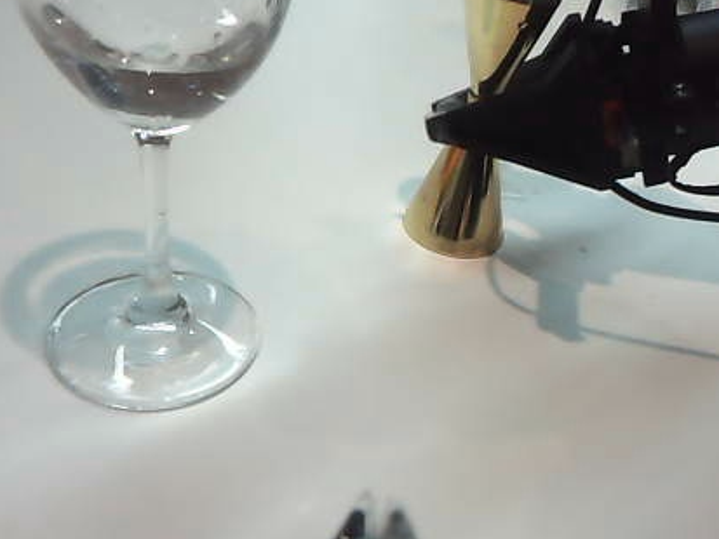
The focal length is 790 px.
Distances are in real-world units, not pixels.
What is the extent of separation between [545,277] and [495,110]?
0.311ft

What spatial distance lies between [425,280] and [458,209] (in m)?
0.039

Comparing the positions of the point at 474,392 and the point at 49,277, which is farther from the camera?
the point at 49,277

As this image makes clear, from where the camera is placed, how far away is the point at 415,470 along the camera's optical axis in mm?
272

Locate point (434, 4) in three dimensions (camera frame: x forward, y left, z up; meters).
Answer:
(0.665, -0.064, 0.228)

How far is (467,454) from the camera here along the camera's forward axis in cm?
28.0

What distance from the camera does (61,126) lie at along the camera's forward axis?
16.64 inches

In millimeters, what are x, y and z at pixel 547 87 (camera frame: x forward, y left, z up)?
(303, -74, 72)

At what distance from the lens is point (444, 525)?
256 mm

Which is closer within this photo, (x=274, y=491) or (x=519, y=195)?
(x=274, y=491)

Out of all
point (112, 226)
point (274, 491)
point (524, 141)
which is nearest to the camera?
point (274, 491)

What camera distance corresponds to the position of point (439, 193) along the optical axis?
373mm

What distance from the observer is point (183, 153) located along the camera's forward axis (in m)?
0.416

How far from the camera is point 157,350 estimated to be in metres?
0.294

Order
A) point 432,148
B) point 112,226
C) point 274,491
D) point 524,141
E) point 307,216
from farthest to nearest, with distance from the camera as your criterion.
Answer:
point 432,148 > point 307,216 > point 112,226 > point 524,141 > point 274,491

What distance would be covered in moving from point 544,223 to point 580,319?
0.076 m

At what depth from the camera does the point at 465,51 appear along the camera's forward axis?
58.8 cm

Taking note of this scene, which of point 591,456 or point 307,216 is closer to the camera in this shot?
point 591,456

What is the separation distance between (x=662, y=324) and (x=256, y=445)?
0.192 m

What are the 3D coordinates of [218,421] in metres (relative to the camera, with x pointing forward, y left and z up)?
(0.281, 0.047, -0.052)

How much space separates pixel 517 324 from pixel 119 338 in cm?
16.0

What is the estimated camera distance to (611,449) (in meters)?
0.290

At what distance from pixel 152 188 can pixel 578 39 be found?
16.8 cm
